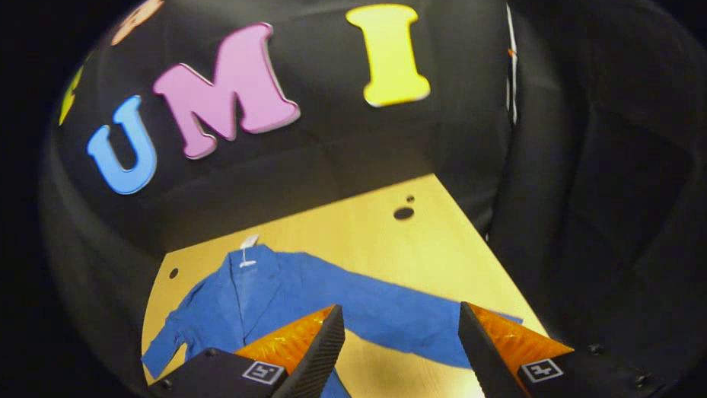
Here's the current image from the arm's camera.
Kindly provide the distance between the blue garment at x=270, y=294 and the wooden table at x=392, y=240. Answer in a sentence. Measured in 3D, the distance from the blue garment at x=270, y=294 to the wooden table at x=392, y=240 is 32.8 centimetres.
What's the distance to the wooden table at x=392, y=240 from the camera position? Answer in a sentence. The wooden table at x=392, y=240 is at a depth of 55.9 centimetres.
What is the distance between the camera and the blue garment at x=270, y=294? Answer in a sentence. Along the camera's viewing axis, the blue garment at x=270, y=294 is 51.2 centimetres out.
Camera-to-surface at x=340, y=386 range? Answer in a sentence. The depth of the surface at x=340, y=386 is 28.8 centimetres.
Depth estimate for the black cloth wall at x=332, y=135, please. Answer in a sentence. The black cloth wall at x=332, y=135 appears at a camera distance of 62.1 centimetres.
Looking at this photo, what's the depth of the surface at x=217, y=311? Answer in a sentence. From the lens, the surface at x=217, y=311 is about 50.2 centimetres away.
how far between the surface at x=340, y=386 and the black cloth wall at x=332, y=135
Answer in a sentence. The surface at x=340, y=386 and the black cloth wall at x=332, y=135 sit about 63.2 centimetres from each other.
